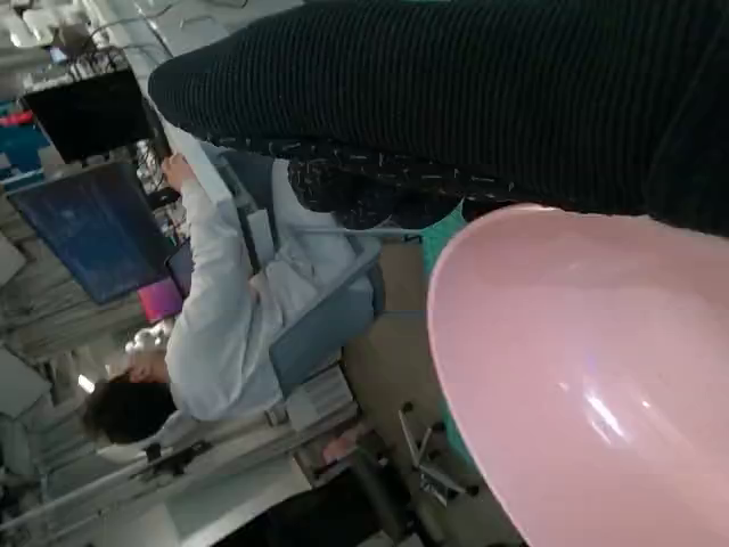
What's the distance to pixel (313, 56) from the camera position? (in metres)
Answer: 0.069
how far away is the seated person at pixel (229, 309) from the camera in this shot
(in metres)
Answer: 0.959
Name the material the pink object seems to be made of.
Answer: Smooth, glossy plastic
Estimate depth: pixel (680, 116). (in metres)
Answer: 0.046
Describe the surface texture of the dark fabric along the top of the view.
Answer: Fine ribbed lines
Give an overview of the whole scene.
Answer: The view is turned sideways and shows a cluttered room where someone in a light top sits at a desk with several screens. Close to the camera are a glossy pink curved object and something covered in black ribbed fabric. Cables, shelving and the wheeled base of a chair are visible farther back.
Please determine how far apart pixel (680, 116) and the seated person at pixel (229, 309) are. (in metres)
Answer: 0.969
